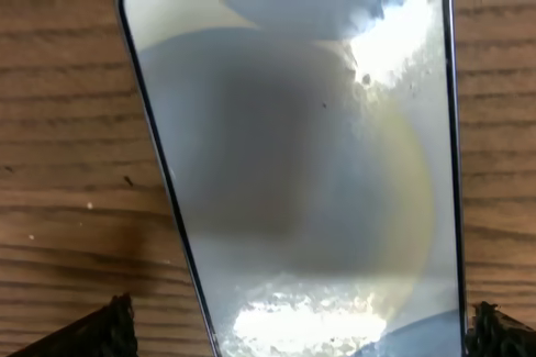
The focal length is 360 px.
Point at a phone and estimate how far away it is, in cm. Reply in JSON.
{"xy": [298, 88], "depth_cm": 9.2}
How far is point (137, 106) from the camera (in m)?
0.093
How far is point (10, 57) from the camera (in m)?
0.088
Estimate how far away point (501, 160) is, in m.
0.102
